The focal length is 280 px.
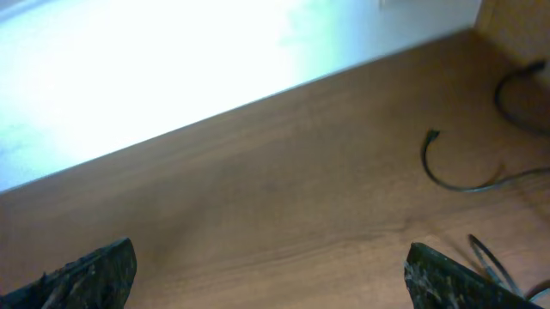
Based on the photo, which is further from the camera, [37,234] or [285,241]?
[37,234]

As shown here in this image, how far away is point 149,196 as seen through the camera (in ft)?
2.136

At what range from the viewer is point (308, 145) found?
0.612m

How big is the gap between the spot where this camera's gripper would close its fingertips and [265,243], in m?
0.440

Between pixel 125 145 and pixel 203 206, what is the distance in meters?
0.338

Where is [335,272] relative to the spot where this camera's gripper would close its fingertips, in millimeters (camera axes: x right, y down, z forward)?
(104, 160, 361)

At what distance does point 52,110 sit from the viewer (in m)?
0.637

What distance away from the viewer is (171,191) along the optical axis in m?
0.642

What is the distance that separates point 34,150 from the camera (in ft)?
2.356

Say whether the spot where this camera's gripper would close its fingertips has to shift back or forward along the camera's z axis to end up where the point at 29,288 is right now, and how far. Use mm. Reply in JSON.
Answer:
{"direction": "back", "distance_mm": 34}

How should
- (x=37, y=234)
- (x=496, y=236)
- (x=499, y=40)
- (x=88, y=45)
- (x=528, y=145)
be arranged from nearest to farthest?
(x=496, y=236), (x=528, y=145), (x=88, y=45), (x=499, y=40), (x=37, y=234)

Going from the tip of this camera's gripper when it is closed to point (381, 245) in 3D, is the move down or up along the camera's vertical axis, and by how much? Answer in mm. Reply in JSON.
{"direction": "down", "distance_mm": 117}

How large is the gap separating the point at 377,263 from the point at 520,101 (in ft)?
1.400

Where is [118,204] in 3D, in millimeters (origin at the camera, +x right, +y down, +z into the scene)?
(-369, 122, 664)

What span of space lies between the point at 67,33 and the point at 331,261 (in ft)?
2.078

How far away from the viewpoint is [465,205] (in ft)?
1.508

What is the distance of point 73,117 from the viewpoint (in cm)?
66.2

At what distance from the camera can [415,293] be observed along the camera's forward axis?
0.089 metres

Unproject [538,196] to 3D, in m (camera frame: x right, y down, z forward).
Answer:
(0.422, 0.067, 0.439)

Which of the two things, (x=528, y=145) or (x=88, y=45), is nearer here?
(x=528, y=145)

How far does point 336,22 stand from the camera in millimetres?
609

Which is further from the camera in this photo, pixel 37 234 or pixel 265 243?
pixel 37 234

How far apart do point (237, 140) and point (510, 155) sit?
0.538 meters

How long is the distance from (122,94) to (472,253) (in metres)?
0.746

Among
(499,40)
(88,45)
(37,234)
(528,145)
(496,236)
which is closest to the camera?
(496,236)

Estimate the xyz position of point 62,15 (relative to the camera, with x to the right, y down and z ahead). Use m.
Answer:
(-0.376, -0.247, 0.495)

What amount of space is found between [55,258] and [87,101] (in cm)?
36.4
